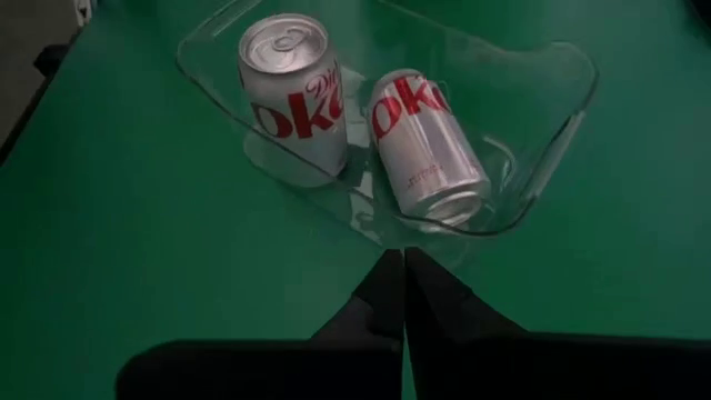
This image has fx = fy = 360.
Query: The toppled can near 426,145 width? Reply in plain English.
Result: About 6 centimetres.
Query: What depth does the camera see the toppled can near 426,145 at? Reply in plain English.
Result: Maybe 25 centimetres.
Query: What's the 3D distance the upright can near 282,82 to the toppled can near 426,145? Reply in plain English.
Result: About 10 centimetres, straight-line.
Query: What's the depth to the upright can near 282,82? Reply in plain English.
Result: Close to 22 centimetres.
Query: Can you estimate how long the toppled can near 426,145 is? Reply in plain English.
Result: 13 centimetres.
